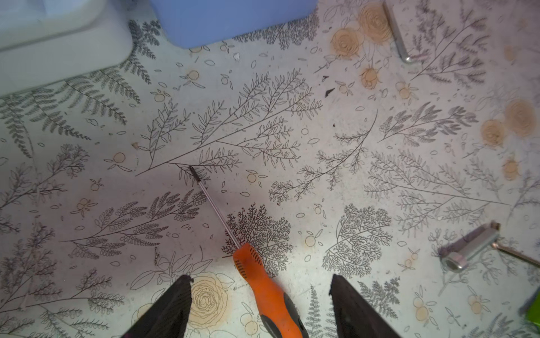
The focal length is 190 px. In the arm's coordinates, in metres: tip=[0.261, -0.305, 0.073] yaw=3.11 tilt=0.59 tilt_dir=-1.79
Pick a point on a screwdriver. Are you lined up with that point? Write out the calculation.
Screwdriver: pixel (280, 317)
Spot straight below the gripper: (252, 255)
Offset right in the image ≈ 0.020 m
Offset up in the image ≈ -0.041 m
Image right, in the arm's axes = (cos(yaw), sin(yaw)) = (cos(3.11), sin(3.11)) = (-1.000, 0.032)
Image up, in the arm's axes = (-sin(yaw), cos(yaw)) = (-0.032, -1.000)
Move = offset right × image right + offset up × image up = 0.020 × (-1.000, 0.032) + (-0.041) × (-0.032, -1.000) = (-0.019, 0.042) m
New position = tip + move = (0.261, -0.305) + (-0.019, 0.042) = (0.242, -0.263) m
Distance to move = √((-0.019)² + 0.042²) = 0.046 m
Lined up (within 0.02 m)? 0.046 ≥ 0.02, so no
